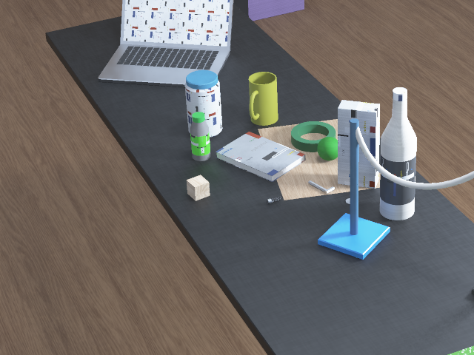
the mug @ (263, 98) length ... 0.13 meters.
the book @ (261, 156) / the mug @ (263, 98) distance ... 0.19 meters.
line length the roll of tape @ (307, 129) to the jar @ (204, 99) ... 0.27 meters.
